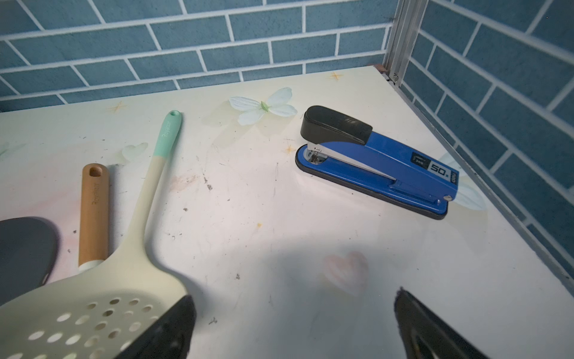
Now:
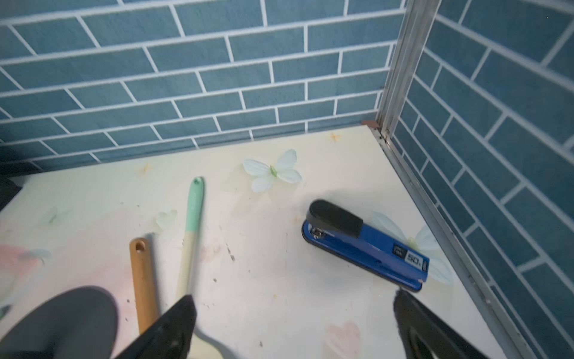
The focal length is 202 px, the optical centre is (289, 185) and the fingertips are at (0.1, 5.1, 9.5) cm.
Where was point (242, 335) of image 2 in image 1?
[214, 267]
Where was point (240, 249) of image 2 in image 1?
[219, 178]
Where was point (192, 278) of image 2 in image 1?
[156, 205]
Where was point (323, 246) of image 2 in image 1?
[322, 173]
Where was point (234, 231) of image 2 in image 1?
[214, 161]
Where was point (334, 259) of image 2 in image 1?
[336, 187]
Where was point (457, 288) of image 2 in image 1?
[491, 215]
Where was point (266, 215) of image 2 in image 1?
[253, 146]
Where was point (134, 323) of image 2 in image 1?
[76, 254]
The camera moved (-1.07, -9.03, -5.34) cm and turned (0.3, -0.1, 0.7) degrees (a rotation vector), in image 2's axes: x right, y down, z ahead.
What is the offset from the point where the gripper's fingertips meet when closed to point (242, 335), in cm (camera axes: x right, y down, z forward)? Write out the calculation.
In image 1: (214, 267)
Lens distortion: small, but non-square pixels can throw off triangulation
Estimated depth: about 22.7 cm
Right of the camera: about -5.4 cm
Down from the camera: about 15.7 cm
Offset = (right, down, depth) - fingertips = (-5.4, 15.7, 22.7) - (0.1, 5.1, 9.5) = (-5.5, 10.6, 13.2) cm
Would the fingertips close on that exact spot? no
